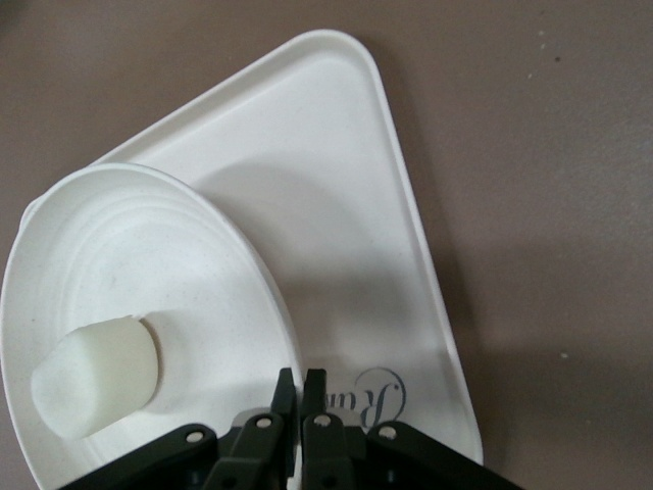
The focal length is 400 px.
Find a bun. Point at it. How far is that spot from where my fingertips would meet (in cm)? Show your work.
Where the fingertips would meet: at (302, 390), depth ≈ 16.4 cm
Bun: at (98, 377), depth ≈ 16.8 cm
Ahead = object depth - fingertip depth = 16.8 - 16.4 = 0.4 cm
Right of the fingertips ≈ -8.8 cm
Down from the fingertips ≈ -0.4 cm
Total distance = √(ahead² + right² + down²) = √(0.4² + (-8.8)² + (-0.4)²) = 8.8 cm
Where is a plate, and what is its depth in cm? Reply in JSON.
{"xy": [122, 255], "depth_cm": 19.6}
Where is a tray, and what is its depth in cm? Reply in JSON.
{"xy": [338, 203], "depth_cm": 18.8}
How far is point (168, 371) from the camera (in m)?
0.193
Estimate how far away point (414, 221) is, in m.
0.167
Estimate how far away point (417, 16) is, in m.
0.171
